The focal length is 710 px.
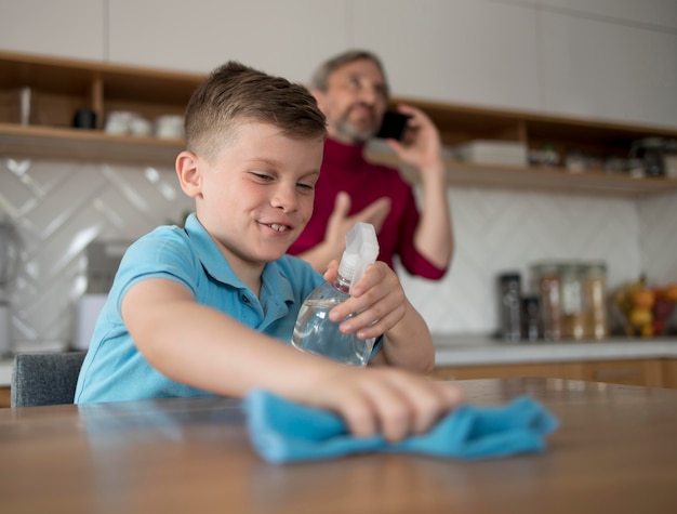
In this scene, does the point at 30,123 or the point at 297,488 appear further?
the point at 30,123

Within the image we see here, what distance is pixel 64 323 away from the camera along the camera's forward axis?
7.41 feet

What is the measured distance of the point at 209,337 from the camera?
1.79 feet

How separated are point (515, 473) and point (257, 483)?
125 mm

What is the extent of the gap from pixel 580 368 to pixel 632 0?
169 cm

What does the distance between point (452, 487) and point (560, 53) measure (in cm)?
282

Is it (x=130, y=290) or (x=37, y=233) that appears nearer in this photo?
(x=130, y=290)

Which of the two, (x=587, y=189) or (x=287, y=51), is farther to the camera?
(x=587, y=189)

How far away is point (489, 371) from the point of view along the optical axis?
216 centimetres

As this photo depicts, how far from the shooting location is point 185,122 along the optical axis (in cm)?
110

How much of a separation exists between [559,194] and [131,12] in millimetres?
1916

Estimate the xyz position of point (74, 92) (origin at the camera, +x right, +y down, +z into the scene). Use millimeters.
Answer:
(-866, -538, 2324)

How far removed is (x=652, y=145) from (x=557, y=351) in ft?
4.00

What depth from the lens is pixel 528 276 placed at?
2992 mm

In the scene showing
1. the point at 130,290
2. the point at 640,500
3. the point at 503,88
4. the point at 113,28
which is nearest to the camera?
the point at 640,500

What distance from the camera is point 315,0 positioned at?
7.95ft

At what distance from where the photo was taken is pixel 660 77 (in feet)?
9.97

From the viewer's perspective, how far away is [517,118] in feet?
9.00

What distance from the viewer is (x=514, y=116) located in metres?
2.72

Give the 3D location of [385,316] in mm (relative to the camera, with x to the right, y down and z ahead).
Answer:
(55, 70, 833)

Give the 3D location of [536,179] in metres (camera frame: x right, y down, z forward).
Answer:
(0.80, -0.31, 2.87)

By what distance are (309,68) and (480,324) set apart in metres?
1.22

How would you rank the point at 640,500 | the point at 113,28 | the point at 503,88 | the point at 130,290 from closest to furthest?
1. the point at 640,500
2. the point at 130,290
3. the point at 113,28
4. the point at 503,88
